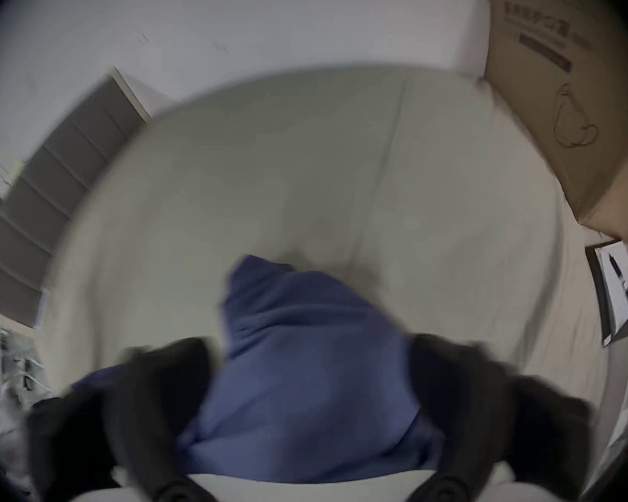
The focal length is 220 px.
camera-to-spot at (143,288) distance - 0.25 metres
camera proximity the spot at (269,319) vs the spot at (291,110) - the spot at (269,319)
distance from camera to the spot at (136,188) - 0.37 metres
estimated 3D distance, the spot at (170,237) to the spot at (493,222) - 0.44 metres
nearer to lens (the spot at (170,237) / the spot at (349,73)) - the spot at (170,237)
distance from camera to the spot at (493,222) - 0.21 metres
estimated 3D distance, the spot at (349,73) to the spot at (136,188) - 0.61 metres
